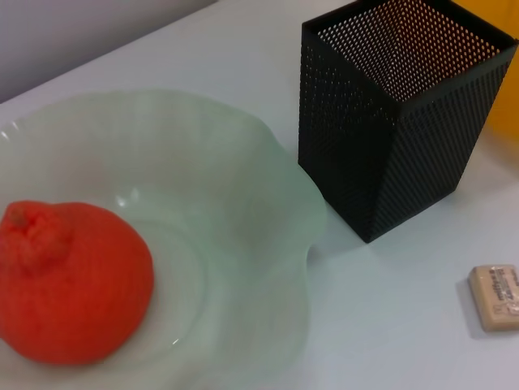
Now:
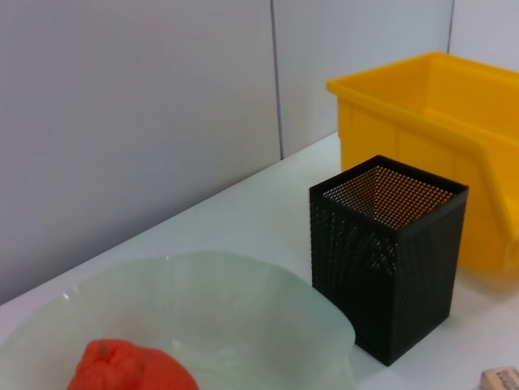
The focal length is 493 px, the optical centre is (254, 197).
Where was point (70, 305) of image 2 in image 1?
[9, 144]
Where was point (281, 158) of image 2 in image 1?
out of view
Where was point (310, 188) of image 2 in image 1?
[304, 24]
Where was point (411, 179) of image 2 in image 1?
[446, 19]
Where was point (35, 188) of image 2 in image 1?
out of view
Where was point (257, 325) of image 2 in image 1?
[227, 184]
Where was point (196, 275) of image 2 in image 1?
[162, 117]
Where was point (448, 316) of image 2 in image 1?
[453, 191]
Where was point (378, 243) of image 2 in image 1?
[377, 112]
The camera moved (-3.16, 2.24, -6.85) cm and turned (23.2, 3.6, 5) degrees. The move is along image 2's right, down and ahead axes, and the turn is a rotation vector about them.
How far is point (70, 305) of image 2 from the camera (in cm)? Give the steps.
In image 1: (9, 144)
Lens distortion: small
Without the rotation = (9, 144) rotated by (-23.2, -3.6, -5) degrees = (-40, 376)
Parallax in x = -40 − 70 = -110 px
Pixels from centre = -40 − 254 = -294 px
Depth = (focal length × move right − pixels from centre × move ahead) ÷ parallax = (493 × (-3.16) − (-294) × (-6.85)) ÷ (-110) = (-1557.88 − 2013.9) ÷ (-110) = -3571.78 ÷ (-110) = 32.5 cm
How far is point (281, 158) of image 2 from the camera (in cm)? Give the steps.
In image 1: out of view, so can't triangulate
Depth ≈ 60.4 cm
